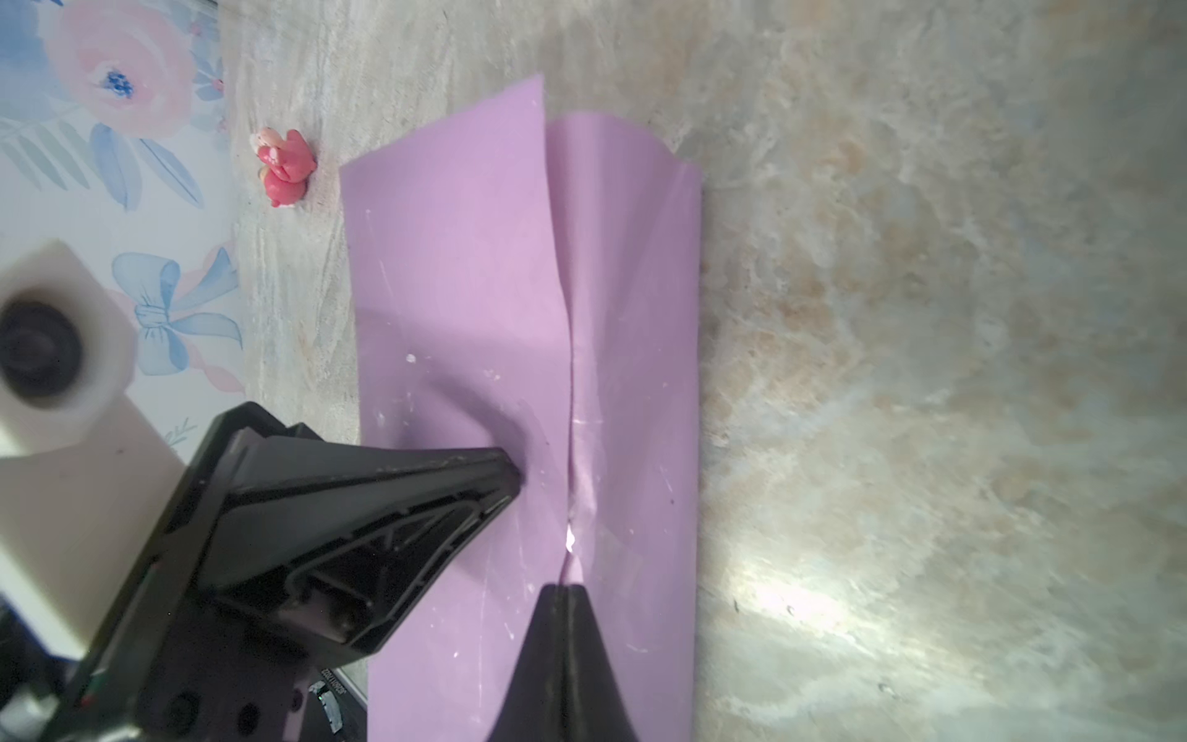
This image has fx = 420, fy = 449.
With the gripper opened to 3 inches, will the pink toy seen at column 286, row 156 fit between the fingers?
Yes.
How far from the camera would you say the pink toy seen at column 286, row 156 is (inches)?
13.6
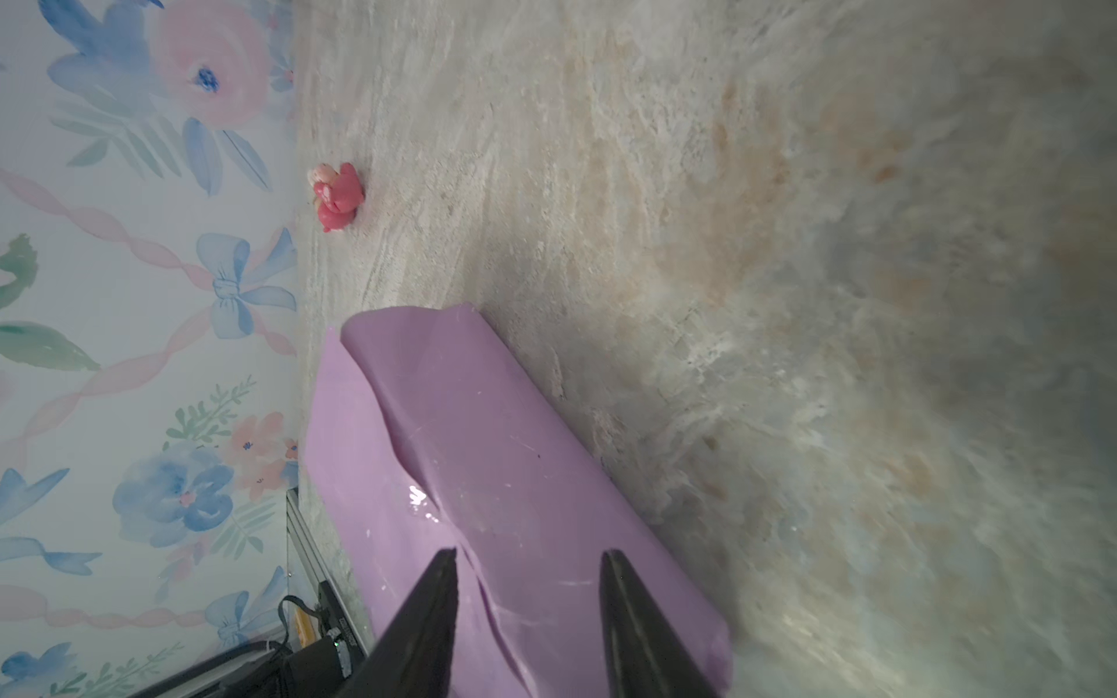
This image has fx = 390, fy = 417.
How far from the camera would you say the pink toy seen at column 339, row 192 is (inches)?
13.7
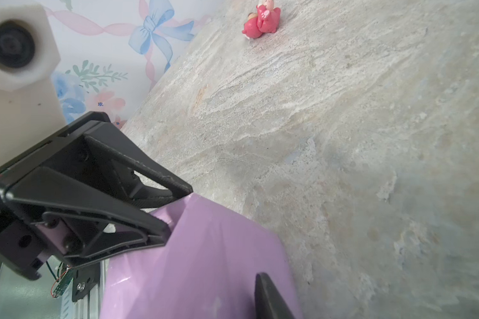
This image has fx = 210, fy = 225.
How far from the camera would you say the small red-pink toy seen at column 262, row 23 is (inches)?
12.9
